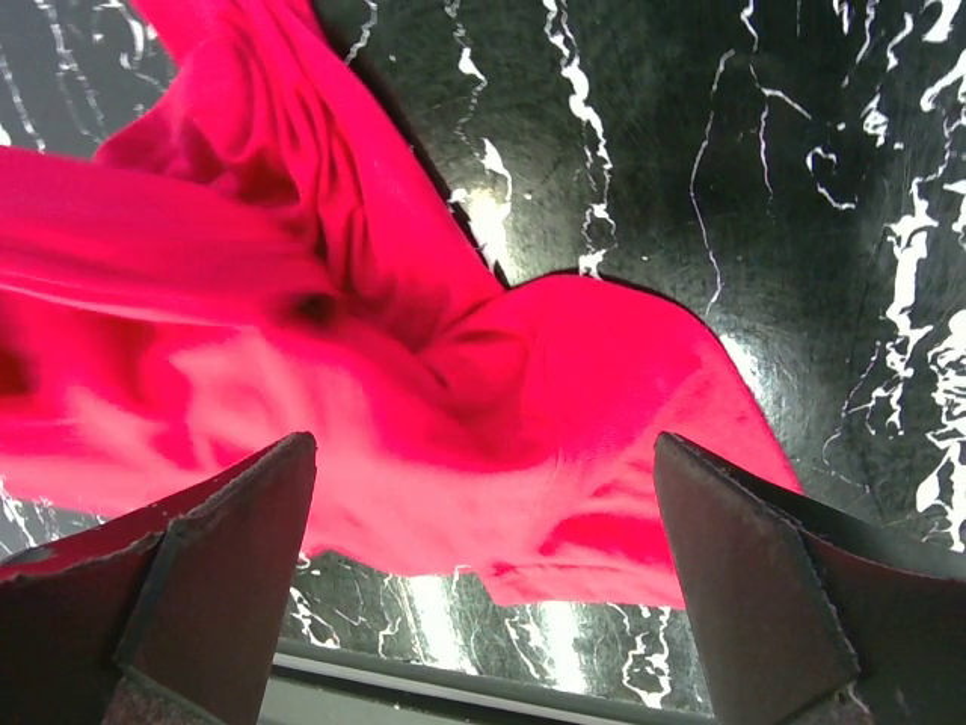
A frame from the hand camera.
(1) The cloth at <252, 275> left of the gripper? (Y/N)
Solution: Y.
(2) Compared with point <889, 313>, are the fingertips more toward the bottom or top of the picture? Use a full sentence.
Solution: The fingertips are nearer the bottom of the picture than point <889, 313>.
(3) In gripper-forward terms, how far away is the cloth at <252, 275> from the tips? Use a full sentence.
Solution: Looking down the gripper's axis, the fingertips are behind the cloth at <252, 275> by 8.4 centimeters.
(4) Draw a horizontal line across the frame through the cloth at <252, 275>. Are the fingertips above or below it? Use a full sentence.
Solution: The fingertips appear below the cloth at <252, 275> in the frame.
